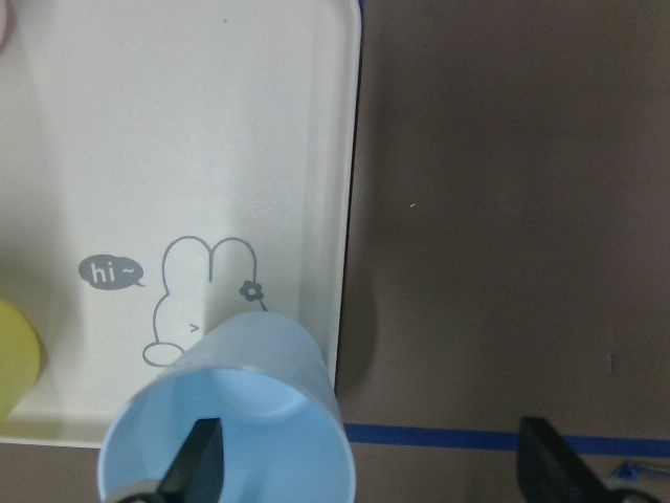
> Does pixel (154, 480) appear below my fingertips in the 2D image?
Yes.
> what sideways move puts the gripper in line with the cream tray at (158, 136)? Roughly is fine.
Left 9cm.
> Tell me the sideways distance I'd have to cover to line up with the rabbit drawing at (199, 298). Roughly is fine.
Left 8cm.
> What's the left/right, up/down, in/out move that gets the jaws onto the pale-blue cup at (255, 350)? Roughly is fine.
Left 4cm / up 3cm / forward 0cm.
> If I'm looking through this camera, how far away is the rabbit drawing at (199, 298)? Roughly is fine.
~22cm.
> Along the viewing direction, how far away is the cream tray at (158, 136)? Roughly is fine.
~21cm.
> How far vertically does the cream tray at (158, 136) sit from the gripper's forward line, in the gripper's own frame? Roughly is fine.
Up 10cm.
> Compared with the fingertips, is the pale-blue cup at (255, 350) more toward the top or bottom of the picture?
Top.
